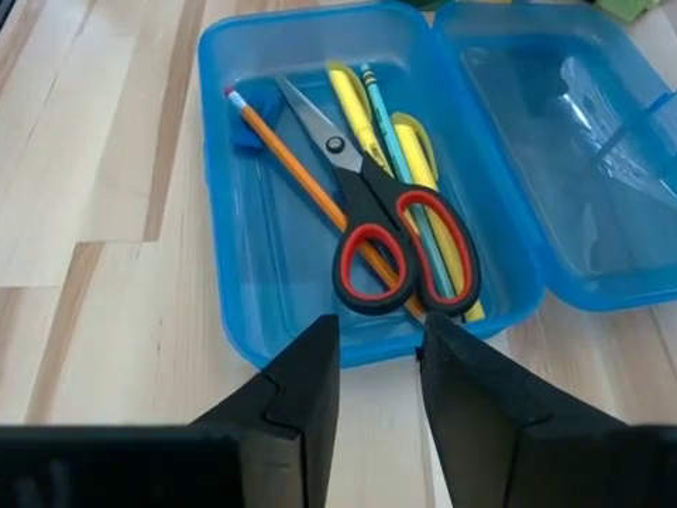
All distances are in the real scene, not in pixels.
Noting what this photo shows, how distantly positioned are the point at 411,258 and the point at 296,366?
151 millimetres

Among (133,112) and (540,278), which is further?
(133,112)

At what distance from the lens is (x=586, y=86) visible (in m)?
0.315

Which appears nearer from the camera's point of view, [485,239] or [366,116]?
[485,239]

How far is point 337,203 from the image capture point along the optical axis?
0.844ft

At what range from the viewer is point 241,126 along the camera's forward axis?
28.1cm

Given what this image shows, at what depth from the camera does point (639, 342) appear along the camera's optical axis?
226 millimetres

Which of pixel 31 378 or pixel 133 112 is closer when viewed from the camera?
pixel 31 378

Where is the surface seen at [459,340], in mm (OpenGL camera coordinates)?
(23, -17, -88)

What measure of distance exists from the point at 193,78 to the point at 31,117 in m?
0.105

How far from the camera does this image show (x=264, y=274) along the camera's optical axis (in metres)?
0.238

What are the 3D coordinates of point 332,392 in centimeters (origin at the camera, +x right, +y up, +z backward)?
(-0.1, -2.5, -8.1)

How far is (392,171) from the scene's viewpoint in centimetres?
26.8

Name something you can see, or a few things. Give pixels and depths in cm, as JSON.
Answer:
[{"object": "red-handled scissors", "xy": [395, 246], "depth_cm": 22.2}]

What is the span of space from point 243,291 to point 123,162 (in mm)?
115

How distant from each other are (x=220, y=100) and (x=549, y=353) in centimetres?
23.7

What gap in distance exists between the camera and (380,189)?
0.243m

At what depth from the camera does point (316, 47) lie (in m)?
0.303
